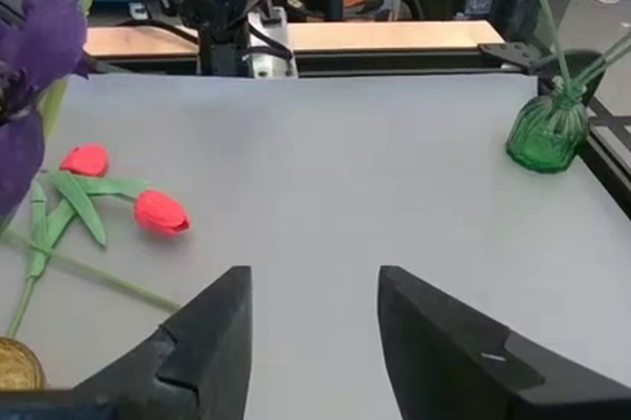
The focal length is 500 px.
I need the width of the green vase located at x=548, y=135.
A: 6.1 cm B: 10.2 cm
A
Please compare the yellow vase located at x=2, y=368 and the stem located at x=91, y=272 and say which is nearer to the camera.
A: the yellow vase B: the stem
A
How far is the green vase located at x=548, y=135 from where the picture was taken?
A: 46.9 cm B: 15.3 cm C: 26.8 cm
A
